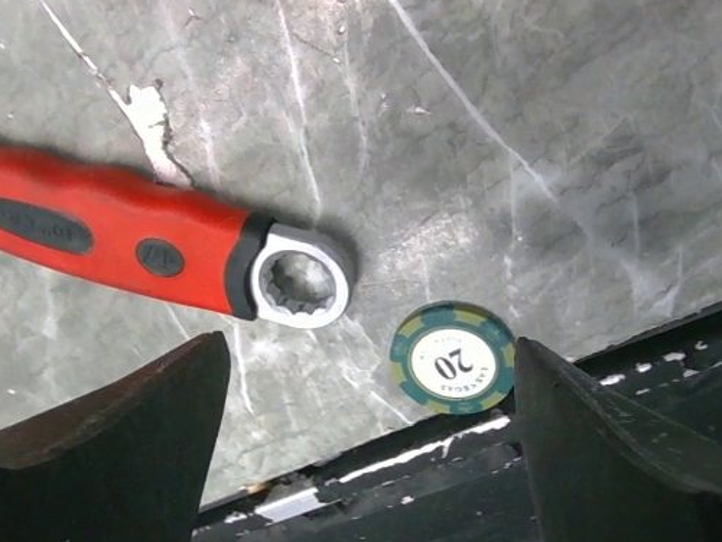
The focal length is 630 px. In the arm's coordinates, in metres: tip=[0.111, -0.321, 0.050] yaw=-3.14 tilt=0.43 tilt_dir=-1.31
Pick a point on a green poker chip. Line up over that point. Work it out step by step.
Green poker chip: pixel (452, 344)
Going straight down, the gripper lands at: (390, 273)
Gap right in the image ≈ 0.019 m
Gap up in the image ≈ -0.022 m
Image right, in the arm's axes = (cos(yaw), sin(yaw)) = (cos(-3.14), sin(-3.14)) = (-1.000, -0.002)
Image up, in the arm's axes = (-sin(yaw), cos(yaw)) = (0.002, -1.000)
Move = gap right × image right + gap up × image up = 0.019 × (-1.000, -0.002) + (-0.022) × (0.002, -1.000) = (-0.019, 0.022) m
Target = tip + move = (0.111, -0.321) + (-0.019, 0.022) = (0.092, -0.299) m
Distance to move = √((-0.019)² + 0.022²) = 0.029 m
Lined up already (within 0.02 m)? 0.029 ≥ 0.02, so no
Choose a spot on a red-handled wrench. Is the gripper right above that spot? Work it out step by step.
Red-handled wrench: pixel (137, 236)
Going straight down, the gripper lands at: (390, 273)
Gap right in the image ≈ -0.071 m
Gap up in the image ≈ 0.013 m
Image right, in the arm's axes = (cos(yaw), sin(yaw)) = (cos(-3.14), sin(-3.14)) = (-1.000, -0.002)
Image up, in the arm's axes = (-sin(yaw), cos(yaw)) = (0.002, -1.000)
Move = gap right × image right + gap up × image up = -0.071 × (-1.000, -0.002) + 0.013 × (0.002, -1.000) = (0.071, -0.013) m
Target = tip + move = (0.111, -0.321) + (0.071, -0.013) = (0.182, -0.334) m
Distance to move = √(0.071² + (-0.013)²) = 0.072 m
Lined up (within 0.02 m)? 0.072 ≥ 0.02, so no
